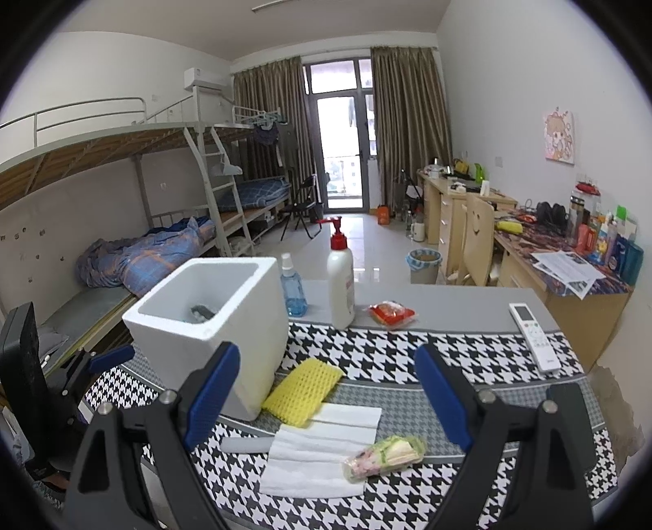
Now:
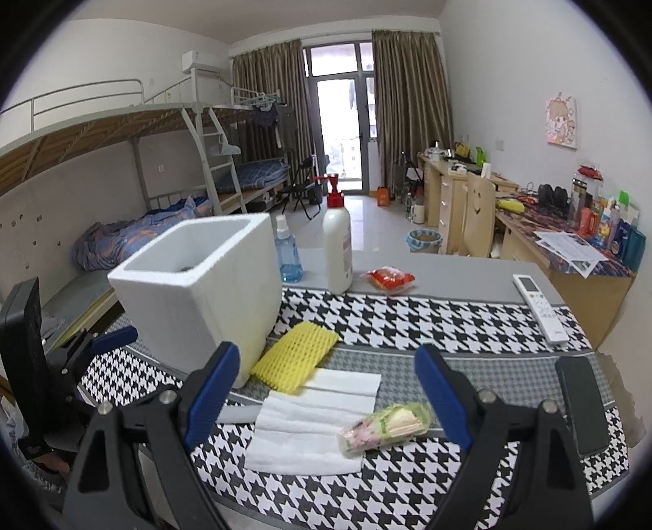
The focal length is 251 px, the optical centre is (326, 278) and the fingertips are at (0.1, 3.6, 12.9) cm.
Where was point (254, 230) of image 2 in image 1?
[263, 277]
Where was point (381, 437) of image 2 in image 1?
[381, 466]
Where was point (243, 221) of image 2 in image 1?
[252, 265]
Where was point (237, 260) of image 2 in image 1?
[248, 307]
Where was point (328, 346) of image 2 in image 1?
[333, 382]
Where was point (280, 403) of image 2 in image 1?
[291, 436]
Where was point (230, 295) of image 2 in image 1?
[242, 340]
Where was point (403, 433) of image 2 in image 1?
[400, 462]
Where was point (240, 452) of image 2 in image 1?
[255, 479]
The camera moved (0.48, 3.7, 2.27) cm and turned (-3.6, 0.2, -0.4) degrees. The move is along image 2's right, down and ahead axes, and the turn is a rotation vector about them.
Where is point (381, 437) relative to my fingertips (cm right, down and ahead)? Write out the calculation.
Match in image 1: (381, 466)
Lens distortion: too large to triangulate
Depth ~ 18.8 cm
Right of the camera ~ 4.9 cm
Down from the camera ~ 14.3 cm
From the fingertips = (right, down, depth) - fingertips = (4.9, 14.3, 18.8) - (0.1, 3.6, 12.9) = (4.8, 10.7, 5.9) cm
Between the fingers? no
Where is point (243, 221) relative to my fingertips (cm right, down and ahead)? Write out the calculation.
Match in image 1: (252, 265)
Lens distortion: too large to triangulate
Depth ~ 33.1 cm
Right of the camera ~ -11.7 cm
Down from the camera ~ -8.0 cm
From the fingertips = (right, down, depth) - fingertips = (-11.7, -8.0, 33.1) - (0.1, 3.6, 12.9) = (-11.8, -11.6, 20.2) cm
Between the fingers? no
